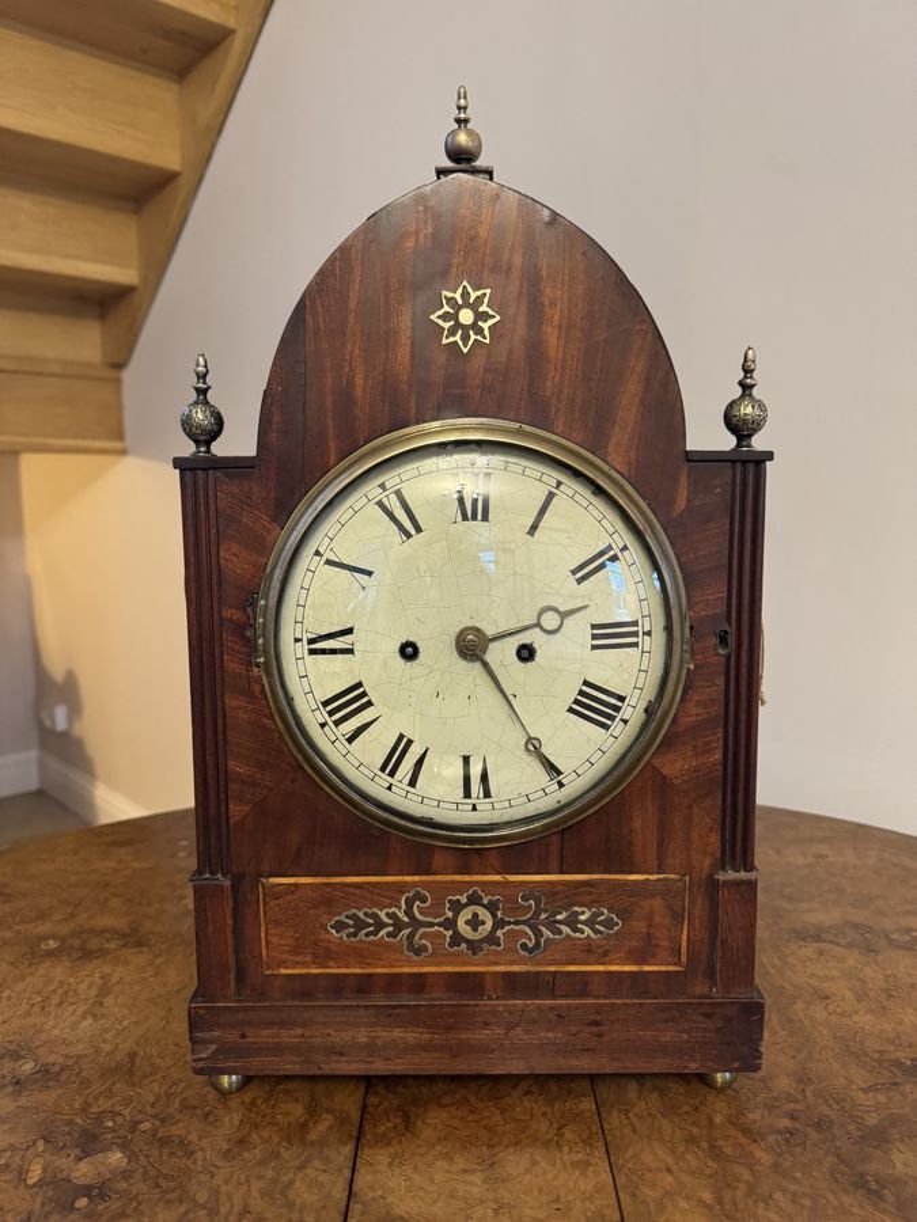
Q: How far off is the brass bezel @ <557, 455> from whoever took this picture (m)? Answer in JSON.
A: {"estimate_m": 0.540}
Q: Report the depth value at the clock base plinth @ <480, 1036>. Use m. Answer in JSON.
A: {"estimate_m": 0.562}
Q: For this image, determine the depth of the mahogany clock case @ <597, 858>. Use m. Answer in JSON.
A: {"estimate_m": 0.563}
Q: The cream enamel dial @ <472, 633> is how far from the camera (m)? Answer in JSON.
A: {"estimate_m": 0.545}
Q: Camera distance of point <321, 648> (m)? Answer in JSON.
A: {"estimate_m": 0.552}
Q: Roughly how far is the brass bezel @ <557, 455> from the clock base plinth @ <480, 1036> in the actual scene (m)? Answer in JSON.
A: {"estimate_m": 0.294}
